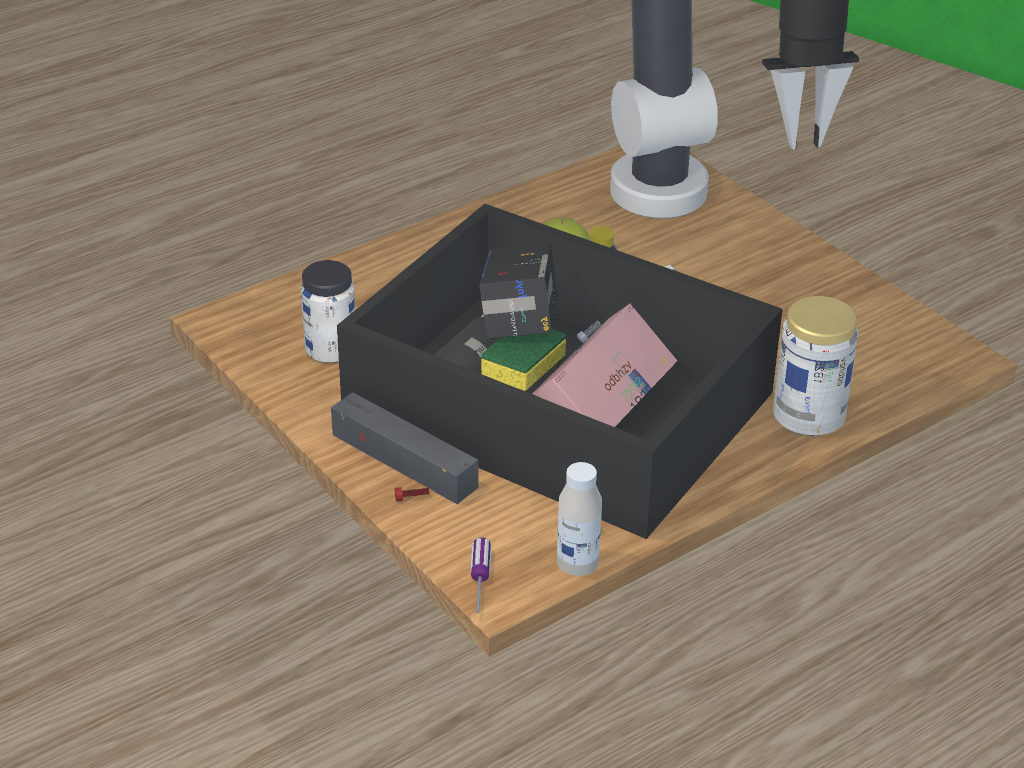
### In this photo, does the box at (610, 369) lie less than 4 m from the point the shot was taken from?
yes

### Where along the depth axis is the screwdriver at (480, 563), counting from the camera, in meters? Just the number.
1.94

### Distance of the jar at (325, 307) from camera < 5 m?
yes

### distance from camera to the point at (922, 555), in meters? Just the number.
3.22

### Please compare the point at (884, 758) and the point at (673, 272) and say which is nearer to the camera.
point at (673, 272)

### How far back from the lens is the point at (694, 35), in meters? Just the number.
4.71

